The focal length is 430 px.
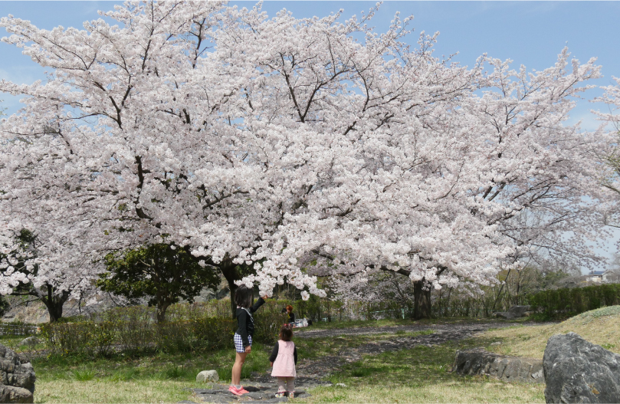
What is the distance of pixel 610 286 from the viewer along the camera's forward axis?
18.7 m

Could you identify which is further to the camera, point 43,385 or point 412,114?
point 412,114

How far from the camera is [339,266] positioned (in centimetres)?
1046

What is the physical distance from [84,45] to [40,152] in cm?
278

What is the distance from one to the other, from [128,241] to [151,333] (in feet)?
10.00

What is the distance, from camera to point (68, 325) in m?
10.7

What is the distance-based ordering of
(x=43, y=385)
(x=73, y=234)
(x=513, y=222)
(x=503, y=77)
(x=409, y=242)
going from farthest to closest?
(x=513, y=222), (x=503, y=77), (x=73, y=234), (x=409, y=242), (x=43, y=385)

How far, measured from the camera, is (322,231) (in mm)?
8250

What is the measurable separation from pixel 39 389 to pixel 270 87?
10.4m

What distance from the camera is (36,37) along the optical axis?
26.8 ft

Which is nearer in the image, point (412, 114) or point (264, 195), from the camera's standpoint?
point (264, 195)

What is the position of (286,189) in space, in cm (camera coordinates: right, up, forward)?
(-53, 27, 959)

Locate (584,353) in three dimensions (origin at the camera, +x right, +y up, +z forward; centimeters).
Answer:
(339, -187, 532)

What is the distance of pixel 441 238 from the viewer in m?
8.72

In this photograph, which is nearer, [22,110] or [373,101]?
[22,110]

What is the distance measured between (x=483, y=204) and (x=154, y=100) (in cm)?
833

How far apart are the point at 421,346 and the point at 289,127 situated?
7525 mm

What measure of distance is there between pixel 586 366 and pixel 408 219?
223 inches

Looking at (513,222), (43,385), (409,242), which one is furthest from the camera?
(513,222)

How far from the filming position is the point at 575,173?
17.2 metres

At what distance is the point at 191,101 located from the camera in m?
10.2

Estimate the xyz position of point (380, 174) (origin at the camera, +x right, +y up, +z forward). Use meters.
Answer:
(1.49, 0.58, 9.09)

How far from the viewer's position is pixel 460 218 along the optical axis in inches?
346
